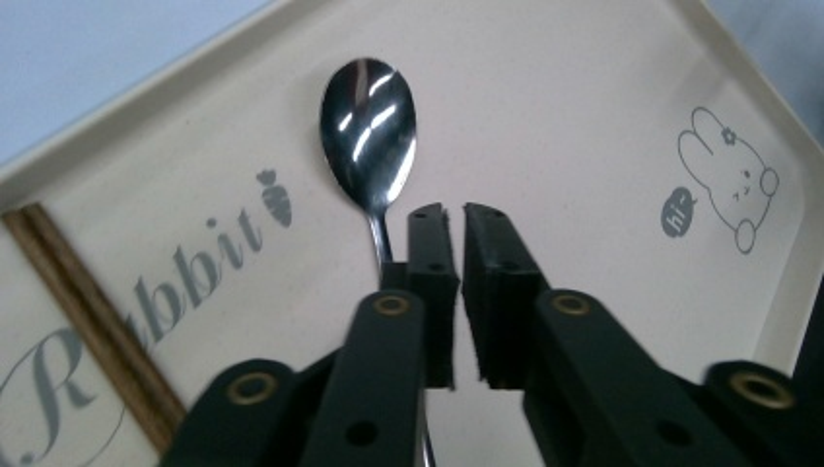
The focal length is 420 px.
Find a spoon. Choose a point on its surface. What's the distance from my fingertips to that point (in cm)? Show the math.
Where the fingertips would meet: at (449, 241), depth ≈ 11.2 cm
Spoon: at (368, 107), depth ≈ 15.2 cm
Forward = object depth - fingertip depth = 15.2 - 11.2 = 4.0 cm
Right of the fingertips ≈ -2.6 cm
Down from the fingertips ≈ -4.7 cm
Distance = √(forward² + right² + down²) = √(4.0² + (-2.6)² + (-4.7)²) = 6.7 cm
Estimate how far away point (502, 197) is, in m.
0.17
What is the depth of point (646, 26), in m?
0.23
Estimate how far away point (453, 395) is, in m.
0.15
